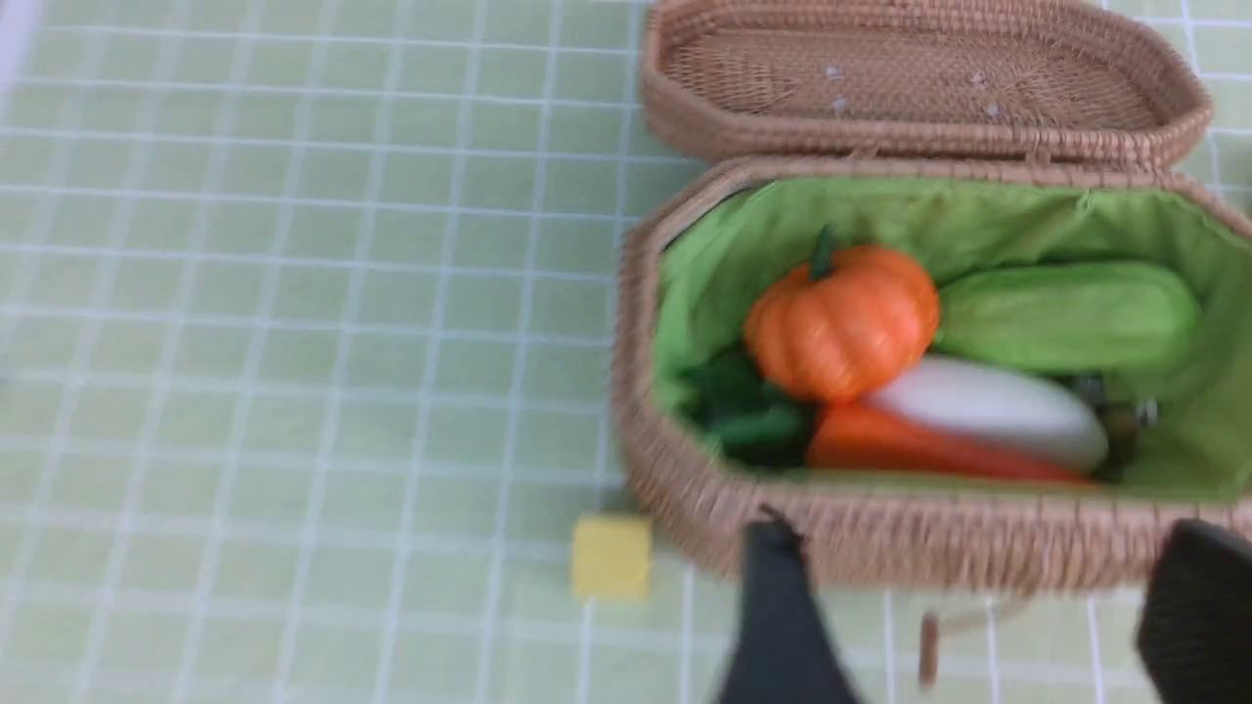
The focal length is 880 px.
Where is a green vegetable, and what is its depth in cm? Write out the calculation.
Position in the image: (1067, 319)
Edge pixels: (1063, 265), (1070, 372)
Size in the image = sqrt((1070 - 1063)^2 + (372 - 265)^2) = 107 px
Real size ≈ 4.7 cm
Distance from the camera = focal length * real size / size in the image = 880 * 4.7 / 107 = 38.7 cm
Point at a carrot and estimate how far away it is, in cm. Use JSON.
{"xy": [863, 438], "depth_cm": 36.8}
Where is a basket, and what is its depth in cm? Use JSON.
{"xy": [802, 89], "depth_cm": 45.1}
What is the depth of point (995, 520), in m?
0.311
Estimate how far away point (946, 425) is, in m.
0.374
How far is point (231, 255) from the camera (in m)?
0.507
